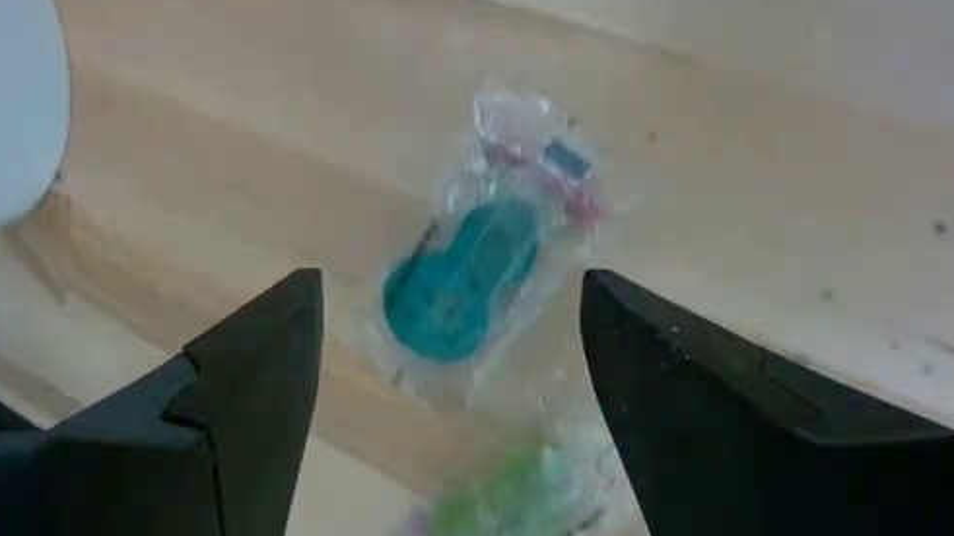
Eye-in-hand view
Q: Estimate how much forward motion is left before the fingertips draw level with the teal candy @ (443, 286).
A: 28mm.
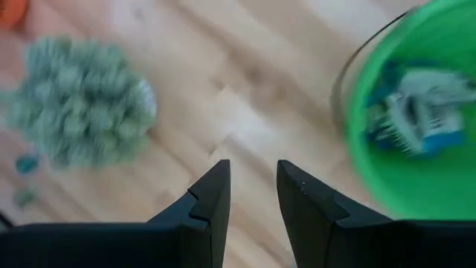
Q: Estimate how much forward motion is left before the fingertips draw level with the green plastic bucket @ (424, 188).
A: 82mm.
